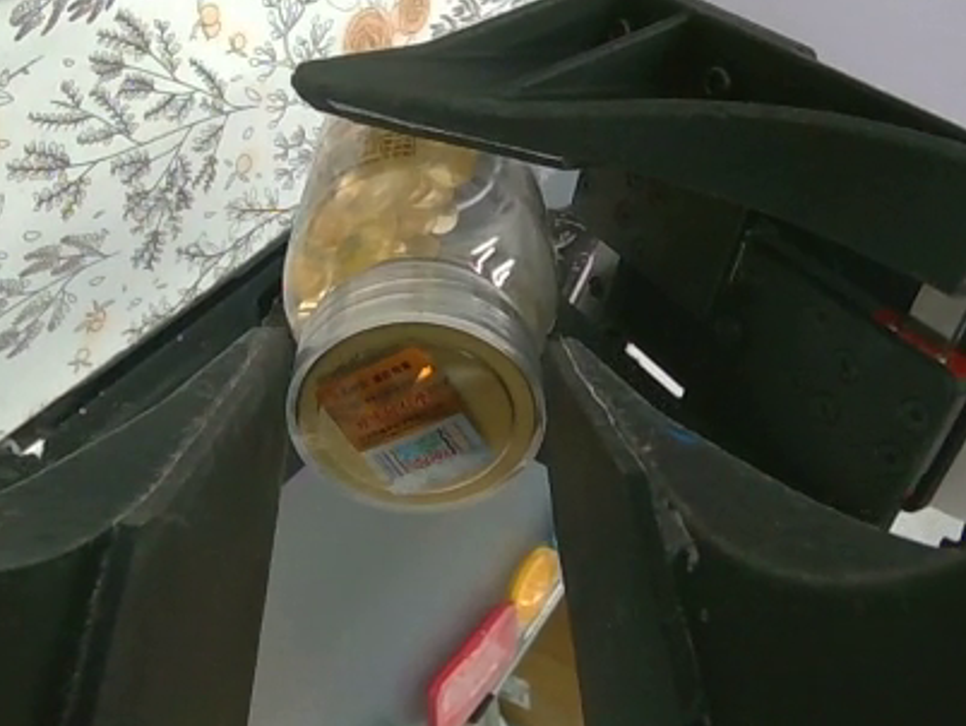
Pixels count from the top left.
check: width of the bottle near <419, 275> < 0.03 metres? True or false?
=> False
how long is the bottle near <419, 275> actually, not in the image
=> About 0.064 metres
The bottle near <419, 275> — depth?
=> About 0.146 metres
